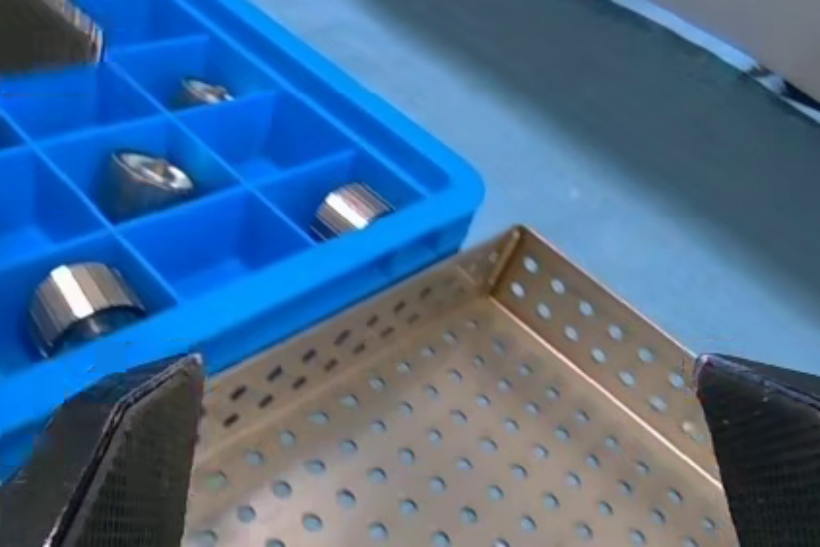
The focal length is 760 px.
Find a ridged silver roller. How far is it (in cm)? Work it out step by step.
Location: (84, 301)
Edge pixels: (31, 319), (127, 283)
Size in pixels = sqrt((127 - 31)^2 + (319 - 283)^2) = 103 px
Actual size ≈ 2.9 cm
Distance = focal length * actual size / size in pixels = 760 * 2.9 / 103 = 21.4 cm
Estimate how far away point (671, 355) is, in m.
0.292
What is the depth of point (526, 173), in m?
0.415
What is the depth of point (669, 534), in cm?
26.3
